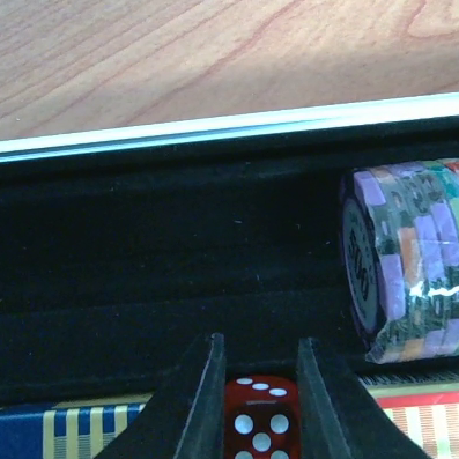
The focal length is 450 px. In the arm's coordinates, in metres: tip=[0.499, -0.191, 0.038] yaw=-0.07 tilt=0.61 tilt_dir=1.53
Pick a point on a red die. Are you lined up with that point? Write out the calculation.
Red die: at (263, 404)
Spot straight below the gripper: (264, 364)
Offset right in the image ≈ -0.001 m
Offset up in the image ≈ -0.007 m
Image right, in the arm's axes = (cos(yaw), sin(yaw)) = (cos(-0.07), sin(-0.07)) = (0.998, -0.070)
Image up, in the arm's axes = (-sin(yaw), cos(yaw)) = (0.070, 0.998)
Move = offset right × image right + offset up × image up = -0.001 × (0.998, -0.070) + (-0.007) × (0.070, 0.998) = (-0.001, -0.007) m
New position = tip + move = (0.499, -0.191) + (-0.001, -0.007) = (0.498, -0.198) m
Distance to move = √((-0.001)² + (-0.007)²) = 0.007 m
Lined up (within 0.02 m)? 0.007 < 0.02, so yes
